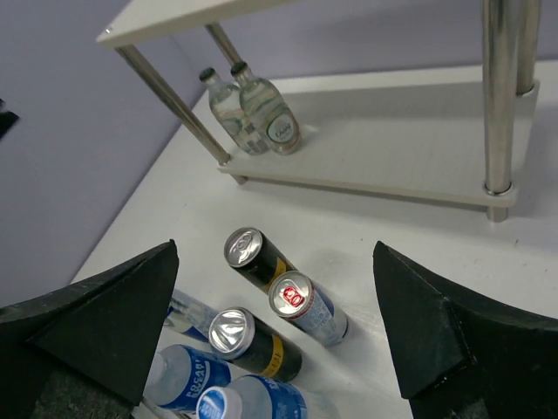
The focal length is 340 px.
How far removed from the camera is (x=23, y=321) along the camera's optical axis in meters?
0.065

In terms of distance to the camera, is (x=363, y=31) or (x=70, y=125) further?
(x=70, y=125)

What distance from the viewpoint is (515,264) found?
1.323 feet

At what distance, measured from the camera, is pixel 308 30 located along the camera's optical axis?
27.74 inches

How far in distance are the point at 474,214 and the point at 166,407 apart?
0.433 m

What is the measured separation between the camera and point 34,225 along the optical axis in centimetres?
73.0

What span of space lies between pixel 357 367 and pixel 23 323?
1.386ft

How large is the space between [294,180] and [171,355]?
323 mm

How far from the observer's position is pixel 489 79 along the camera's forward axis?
279mm

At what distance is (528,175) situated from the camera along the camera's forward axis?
45.2cm

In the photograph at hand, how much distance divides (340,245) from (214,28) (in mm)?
427

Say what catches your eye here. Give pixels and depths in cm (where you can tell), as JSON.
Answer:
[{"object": "red-topped can", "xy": [305, 305], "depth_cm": 35.3}, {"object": "water bottle", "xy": [187, 375]}, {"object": "black can", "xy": [257, 257], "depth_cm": 40.3}]

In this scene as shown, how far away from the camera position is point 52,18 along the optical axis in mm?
699

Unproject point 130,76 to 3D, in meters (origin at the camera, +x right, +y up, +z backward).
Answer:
(-0.387, 0.326, -0.845)

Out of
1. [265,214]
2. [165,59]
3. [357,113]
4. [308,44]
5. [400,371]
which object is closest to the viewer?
[400,371]

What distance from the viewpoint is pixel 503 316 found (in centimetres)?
6.9

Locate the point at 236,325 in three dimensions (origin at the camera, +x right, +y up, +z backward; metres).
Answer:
(-0.052, -0.123, -0.359)

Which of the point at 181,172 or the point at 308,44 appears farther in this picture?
the point at 181,172
